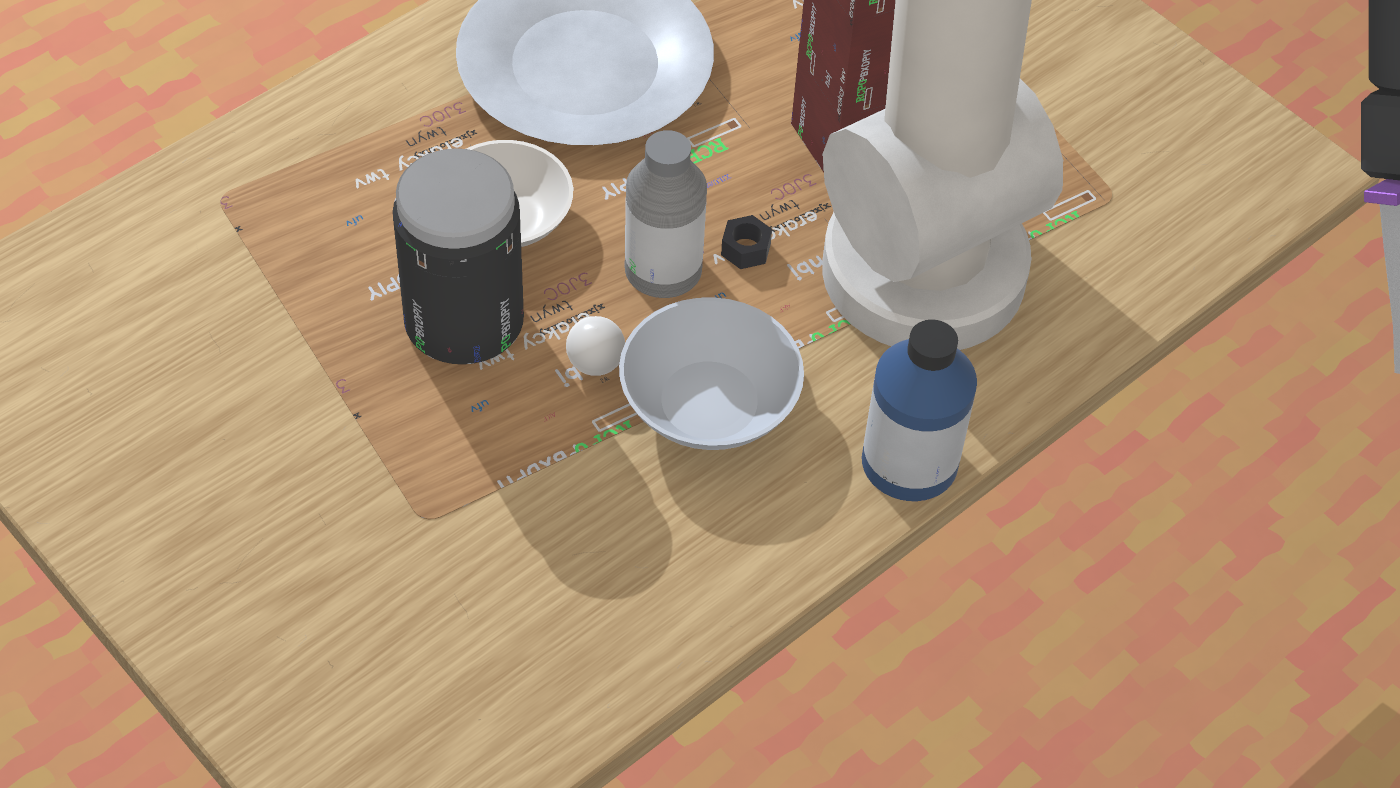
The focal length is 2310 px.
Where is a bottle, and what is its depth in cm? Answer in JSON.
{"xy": [665, 218], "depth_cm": 153.0}
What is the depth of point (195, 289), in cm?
158.8
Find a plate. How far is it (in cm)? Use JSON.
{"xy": [585, 65], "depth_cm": 172.1}
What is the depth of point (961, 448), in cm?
148.8
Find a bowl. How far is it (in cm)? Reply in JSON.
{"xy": [711, 372], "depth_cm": 155.6}
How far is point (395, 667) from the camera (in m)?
1.42
